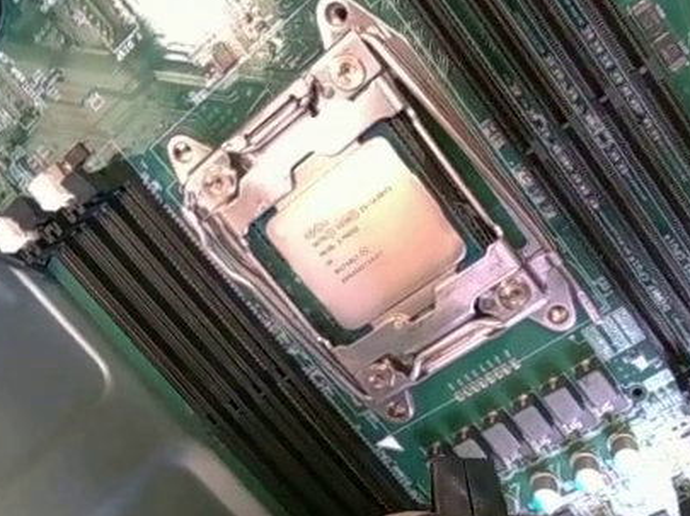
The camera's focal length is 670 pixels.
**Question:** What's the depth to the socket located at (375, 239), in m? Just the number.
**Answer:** 0.18

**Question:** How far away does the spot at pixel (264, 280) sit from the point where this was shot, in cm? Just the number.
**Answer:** 20

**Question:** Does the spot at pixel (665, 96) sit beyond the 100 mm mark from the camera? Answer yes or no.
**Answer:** Yes

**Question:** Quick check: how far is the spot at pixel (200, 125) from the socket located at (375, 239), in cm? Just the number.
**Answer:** 6

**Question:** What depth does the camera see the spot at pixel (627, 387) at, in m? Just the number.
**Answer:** 0.18

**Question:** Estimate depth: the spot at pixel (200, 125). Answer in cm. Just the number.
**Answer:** 19

